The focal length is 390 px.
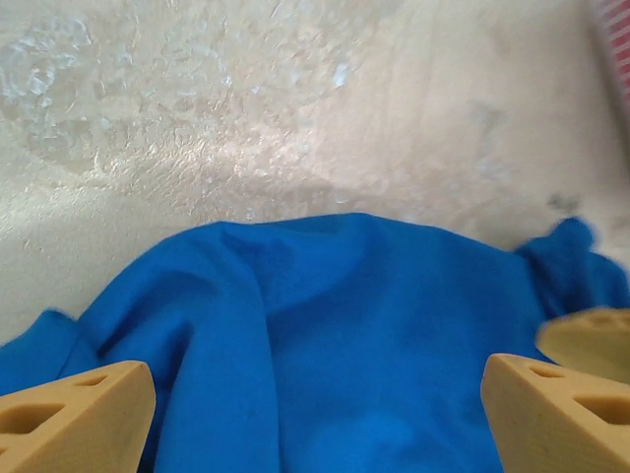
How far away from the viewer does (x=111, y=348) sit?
0.140 meters

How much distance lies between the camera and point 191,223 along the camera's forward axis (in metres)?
0.195

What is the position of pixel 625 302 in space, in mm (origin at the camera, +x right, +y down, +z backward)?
(193, 42, -233)

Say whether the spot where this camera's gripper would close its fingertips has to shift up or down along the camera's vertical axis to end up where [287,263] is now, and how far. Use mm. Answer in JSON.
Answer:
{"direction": "up", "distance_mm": 21}

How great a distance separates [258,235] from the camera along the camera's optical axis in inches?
6.68

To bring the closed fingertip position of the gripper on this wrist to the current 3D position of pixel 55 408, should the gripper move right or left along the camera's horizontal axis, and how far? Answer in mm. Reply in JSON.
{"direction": "left", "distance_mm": 49}

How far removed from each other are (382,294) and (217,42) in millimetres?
159

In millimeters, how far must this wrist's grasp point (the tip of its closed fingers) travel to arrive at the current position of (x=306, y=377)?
79

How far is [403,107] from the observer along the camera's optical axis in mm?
243

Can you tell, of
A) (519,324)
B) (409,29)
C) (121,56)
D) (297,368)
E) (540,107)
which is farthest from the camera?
(540,107)

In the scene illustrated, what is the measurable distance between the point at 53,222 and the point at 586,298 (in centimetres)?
29.0

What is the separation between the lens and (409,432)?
0.186m

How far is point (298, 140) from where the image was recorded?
0.218 metres

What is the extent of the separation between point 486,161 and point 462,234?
0.056 meters

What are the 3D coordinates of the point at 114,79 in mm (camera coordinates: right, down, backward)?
(-96, -76, -187)

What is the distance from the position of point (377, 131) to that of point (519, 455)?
0.191 meters

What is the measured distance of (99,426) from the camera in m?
0.073

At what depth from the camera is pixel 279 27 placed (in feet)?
0.714

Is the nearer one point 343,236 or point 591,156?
point 343,236

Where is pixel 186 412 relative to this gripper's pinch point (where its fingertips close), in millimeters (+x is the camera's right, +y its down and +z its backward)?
(-44, 27, -38)

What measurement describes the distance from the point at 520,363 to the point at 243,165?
0.162 meters

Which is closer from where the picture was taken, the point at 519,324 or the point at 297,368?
the point at 297,368

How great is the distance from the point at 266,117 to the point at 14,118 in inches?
4.62

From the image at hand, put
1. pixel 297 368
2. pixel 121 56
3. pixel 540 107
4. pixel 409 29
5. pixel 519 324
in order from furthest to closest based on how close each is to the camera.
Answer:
1. pixel 540 107
2. pixel 409 29
3. pixel 519 324
4. pixel 121 56
5. pixel 297 368

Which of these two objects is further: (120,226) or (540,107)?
(540,107)

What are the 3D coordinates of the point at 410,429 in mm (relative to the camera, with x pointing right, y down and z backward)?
(49, 95, -187)

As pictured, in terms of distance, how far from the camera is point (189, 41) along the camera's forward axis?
0.200 meters
